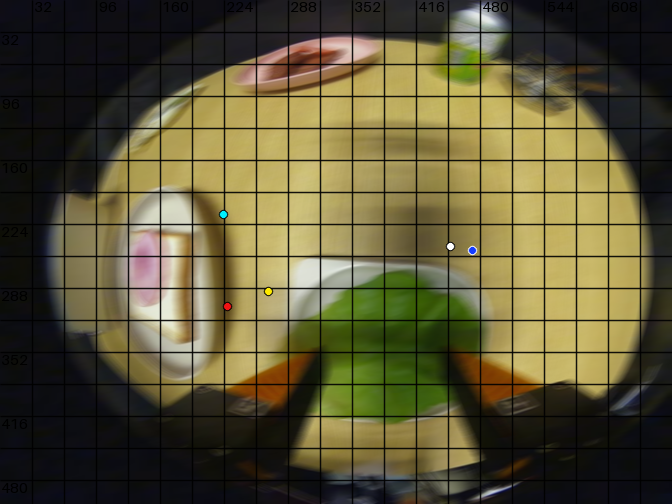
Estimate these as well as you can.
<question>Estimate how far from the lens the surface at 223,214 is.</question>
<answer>Approximately 19.7 cm</answer>
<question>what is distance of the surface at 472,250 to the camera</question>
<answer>Approximately 15.1 cm</answer>
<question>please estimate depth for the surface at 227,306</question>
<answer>Approximately 18.1 cm</answer>
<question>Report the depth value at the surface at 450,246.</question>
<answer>Approximately 15.5 cm</answer>
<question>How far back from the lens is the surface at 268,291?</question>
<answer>Approximately 17.4 cm</answer>
